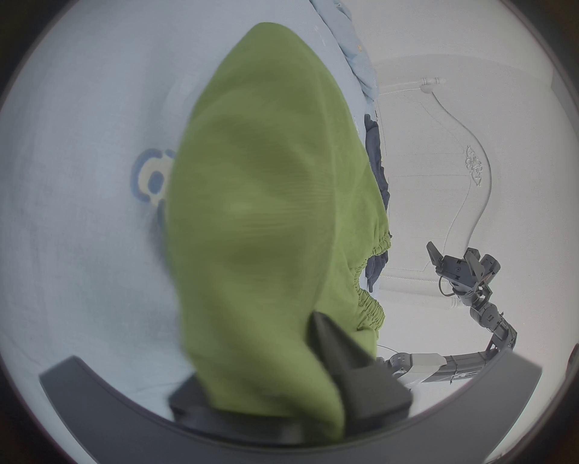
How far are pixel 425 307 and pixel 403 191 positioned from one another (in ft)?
2.003

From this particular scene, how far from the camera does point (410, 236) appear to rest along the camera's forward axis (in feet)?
2.206

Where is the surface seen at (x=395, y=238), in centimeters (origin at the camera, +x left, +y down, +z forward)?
(-55.6, 3.2, 71.7)

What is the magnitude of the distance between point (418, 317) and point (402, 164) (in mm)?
823

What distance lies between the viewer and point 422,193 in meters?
0.646

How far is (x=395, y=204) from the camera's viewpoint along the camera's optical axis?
2.402ft

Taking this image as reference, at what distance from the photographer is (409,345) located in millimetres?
572

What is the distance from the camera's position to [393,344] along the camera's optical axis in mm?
622

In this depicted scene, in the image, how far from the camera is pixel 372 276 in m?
0.486

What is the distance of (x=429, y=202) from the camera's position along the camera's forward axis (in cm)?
62.1

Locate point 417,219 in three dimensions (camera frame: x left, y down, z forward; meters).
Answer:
(-0.655, -0.066, 0.655)

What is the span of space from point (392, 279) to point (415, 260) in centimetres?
15.1

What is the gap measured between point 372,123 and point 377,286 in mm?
719

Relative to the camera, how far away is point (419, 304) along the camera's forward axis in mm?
594

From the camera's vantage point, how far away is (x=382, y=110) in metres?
0.784

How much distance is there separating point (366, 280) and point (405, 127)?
94.9cm

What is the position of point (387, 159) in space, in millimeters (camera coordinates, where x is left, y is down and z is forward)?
(-578, -427, 769)
